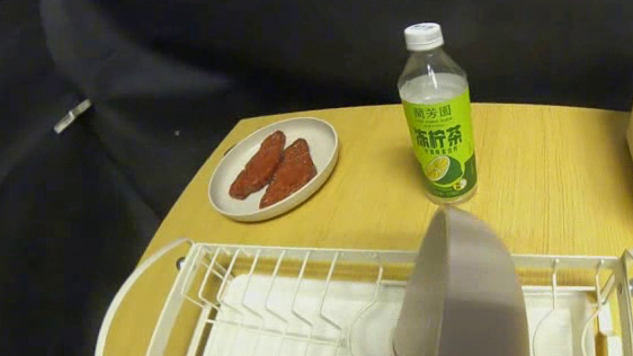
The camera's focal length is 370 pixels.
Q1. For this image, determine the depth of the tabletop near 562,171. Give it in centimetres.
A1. 35.7

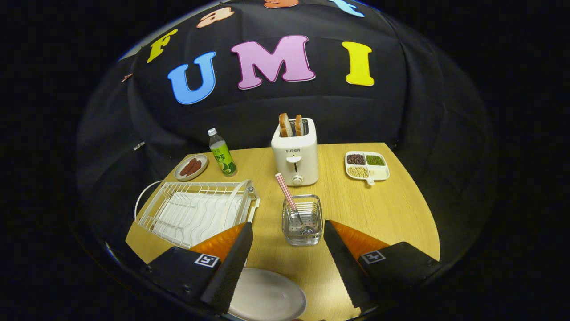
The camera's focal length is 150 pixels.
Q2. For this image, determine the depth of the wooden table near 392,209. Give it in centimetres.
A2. 30.6

